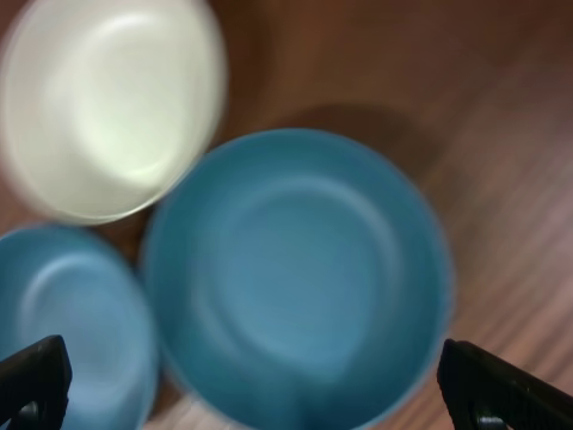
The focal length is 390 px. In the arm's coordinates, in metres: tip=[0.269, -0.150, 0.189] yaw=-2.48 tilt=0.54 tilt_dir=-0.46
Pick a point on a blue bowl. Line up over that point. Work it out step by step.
Blue bowl: pixel (297, 257)
Spot straight below the gripper: (332, 275)
Offset right in the picture ≈ -0.026 m
Offset up in the picture ≈ 0.012 m
Picture right, in the arm's axes = (cos(yaw), sin(yaw)) = (cos(-2.48), sin(-2.48)) = (-0.789, -0.614)
Picture up, in the arm's axes = (-sin(yaw), cos(yaw)) = (0.614, -0.789)
Move = offset right · picture right + offset up · picture up = -0.026 · (-0.789, -0.614) + 0.012 · (0.614, -0.789) = (0.028, 0.006) m
Target = tip + move = (0.269, -0.150) + (0.028, 0.006) = (0.297, -0.144) m
Length of the move = √(0.028² + 0.006²) = 0.029 m
Lined up before moving (within 0.02 m)? 0.029 ≥ 0.02, so no
